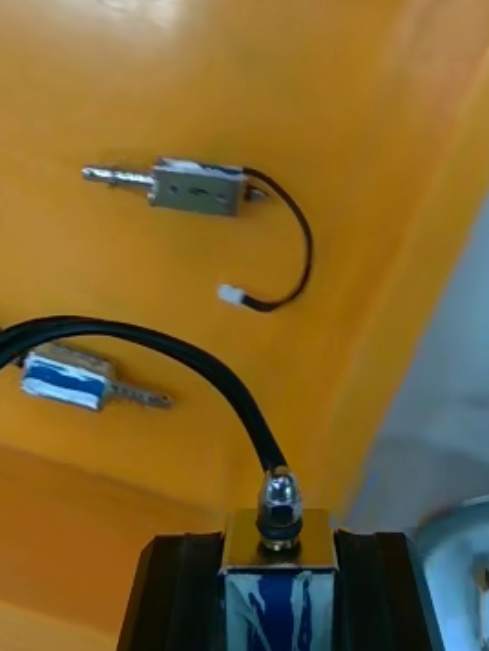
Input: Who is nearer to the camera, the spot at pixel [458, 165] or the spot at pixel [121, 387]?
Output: The spot at pixel [458, 165]
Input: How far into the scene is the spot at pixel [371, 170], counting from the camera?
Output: Around 0.239 m
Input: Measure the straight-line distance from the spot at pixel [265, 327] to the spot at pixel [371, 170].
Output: Around 0.068 m
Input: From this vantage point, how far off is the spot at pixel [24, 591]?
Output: Around 0.234 m
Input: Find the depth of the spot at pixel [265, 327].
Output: Around 0.264 m
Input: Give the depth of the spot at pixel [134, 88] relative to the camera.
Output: Around 0.233 m
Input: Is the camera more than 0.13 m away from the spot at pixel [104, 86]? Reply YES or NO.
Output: YES
